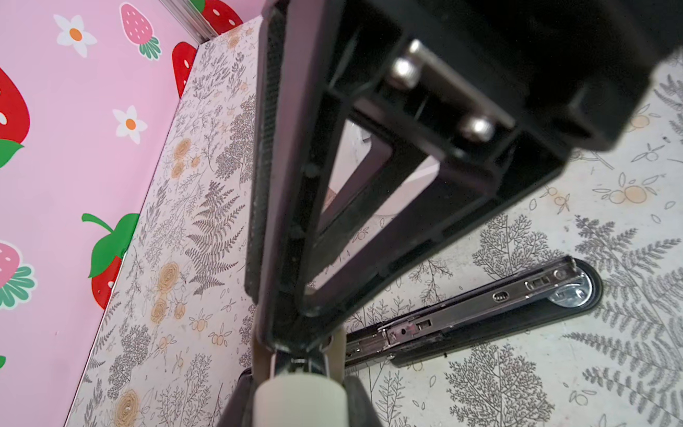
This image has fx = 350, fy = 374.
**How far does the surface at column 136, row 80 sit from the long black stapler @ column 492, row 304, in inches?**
approximately 25.5 in

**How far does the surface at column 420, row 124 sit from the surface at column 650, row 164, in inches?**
approximately 11.3 in

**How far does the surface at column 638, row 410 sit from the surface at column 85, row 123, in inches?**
approximately 26.9 in

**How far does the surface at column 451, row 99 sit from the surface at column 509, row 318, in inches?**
approximately 9.3 in

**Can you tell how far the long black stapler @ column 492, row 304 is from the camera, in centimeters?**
approximately 25.9 cm

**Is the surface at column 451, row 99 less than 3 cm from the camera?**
no

